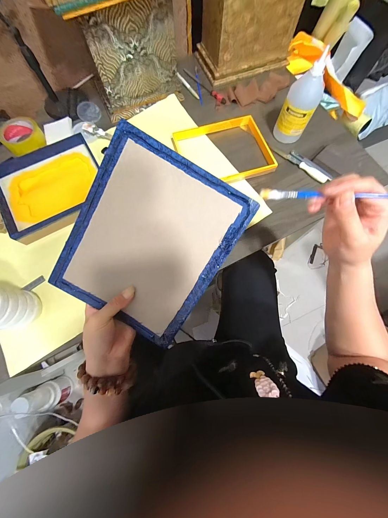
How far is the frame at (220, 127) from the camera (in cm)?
56.5
